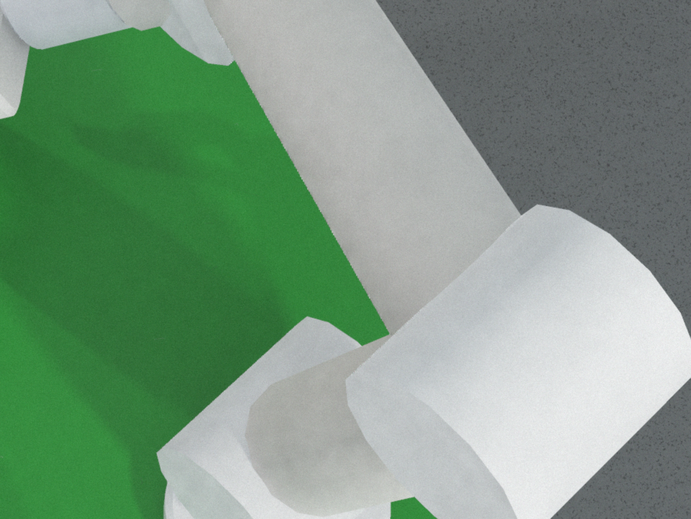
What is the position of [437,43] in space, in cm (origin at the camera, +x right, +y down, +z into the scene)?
(9.1, -21.4, 243.3)

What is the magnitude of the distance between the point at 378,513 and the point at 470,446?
0.45 metres

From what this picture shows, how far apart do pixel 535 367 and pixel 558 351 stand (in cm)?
1.2

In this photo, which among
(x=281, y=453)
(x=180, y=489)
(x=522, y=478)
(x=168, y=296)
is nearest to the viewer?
(x=522, y=478)

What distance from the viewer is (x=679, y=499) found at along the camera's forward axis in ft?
7.46

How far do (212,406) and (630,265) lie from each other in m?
0.36

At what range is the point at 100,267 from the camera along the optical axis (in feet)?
4.75

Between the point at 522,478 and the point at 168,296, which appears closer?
the point at 522,478

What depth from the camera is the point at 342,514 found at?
1.26 metres

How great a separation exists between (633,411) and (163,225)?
54.7 cm

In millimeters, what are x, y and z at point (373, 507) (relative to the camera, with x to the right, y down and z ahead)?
(15, 138, 1373)

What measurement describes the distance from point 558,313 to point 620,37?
1.53 m

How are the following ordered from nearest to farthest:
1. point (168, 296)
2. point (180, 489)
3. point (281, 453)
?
point (281, 453)
point (180, 489)
point (168, 296)

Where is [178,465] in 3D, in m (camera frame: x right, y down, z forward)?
(-0.086, 0.106, 1.262)

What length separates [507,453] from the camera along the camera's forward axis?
0.94 meters

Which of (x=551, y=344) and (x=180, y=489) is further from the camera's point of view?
(x=180, y=489)

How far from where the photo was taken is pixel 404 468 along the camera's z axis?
1004mm

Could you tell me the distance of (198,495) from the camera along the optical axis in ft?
4.18

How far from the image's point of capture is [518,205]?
237.4cm

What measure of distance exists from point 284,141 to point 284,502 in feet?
0.65

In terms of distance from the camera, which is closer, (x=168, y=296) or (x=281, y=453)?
(x=281, y=453)

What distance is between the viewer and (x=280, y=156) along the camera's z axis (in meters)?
1.49

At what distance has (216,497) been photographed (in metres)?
1.25
